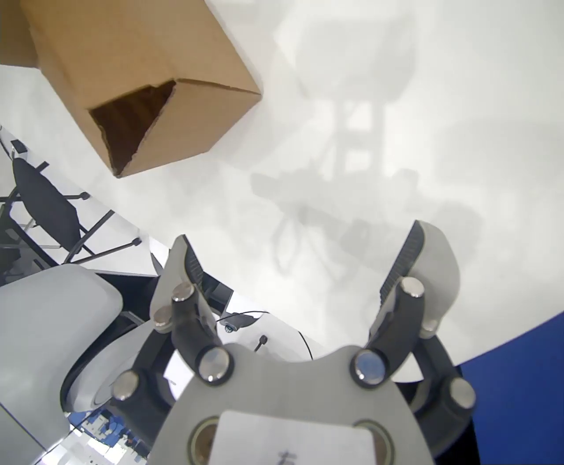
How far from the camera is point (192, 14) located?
11.1 centimetres

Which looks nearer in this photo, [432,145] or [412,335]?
[412,335]

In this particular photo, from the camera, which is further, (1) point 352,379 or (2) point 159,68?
(2) point 159,68

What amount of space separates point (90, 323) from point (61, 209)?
3.656 feet

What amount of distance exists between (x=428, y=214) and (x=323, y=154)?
3.39 inches

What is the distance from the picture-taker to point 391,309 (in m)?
0.071

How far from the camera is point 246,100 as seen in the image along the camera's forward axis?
0.137 metres

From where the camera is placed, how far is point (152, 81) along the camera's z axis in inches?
3.29

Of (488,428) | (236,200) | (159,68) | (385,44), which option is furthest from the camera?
(488,428)

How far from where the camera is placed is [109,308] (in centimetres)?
31.7

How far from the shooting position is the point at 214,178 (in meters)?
0.196

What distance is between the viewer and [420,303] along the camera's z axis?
0.226 feet

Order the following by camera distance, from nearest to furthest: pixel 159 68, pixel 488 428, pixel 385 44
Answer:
pixel 159 68 → pixel 385 44 → pixel 488 428

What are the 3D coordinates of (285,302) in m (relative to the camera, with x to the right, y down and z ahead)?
(-0.002, 0.094, 0.248)

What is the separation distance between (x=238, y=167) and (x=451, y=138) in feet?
0.499

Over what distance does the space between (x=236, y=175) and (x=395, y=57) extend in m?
0.138

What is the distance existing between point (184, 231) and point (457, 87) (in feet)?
0.892

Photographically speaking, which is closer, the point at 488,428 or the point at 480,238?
the point at 480,238

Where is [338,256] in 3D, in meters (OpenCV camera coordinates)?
(0.046, 0.031, 0.192)

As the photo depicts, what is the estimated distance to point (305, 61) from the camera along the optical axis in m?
0.130

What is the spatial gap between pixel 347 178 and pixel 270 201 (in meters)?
0.068

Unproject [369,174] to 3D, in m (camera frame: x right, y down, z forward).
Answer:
(0.058, -0.034, 0.149)

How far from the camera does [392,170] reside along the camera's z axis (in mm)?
143
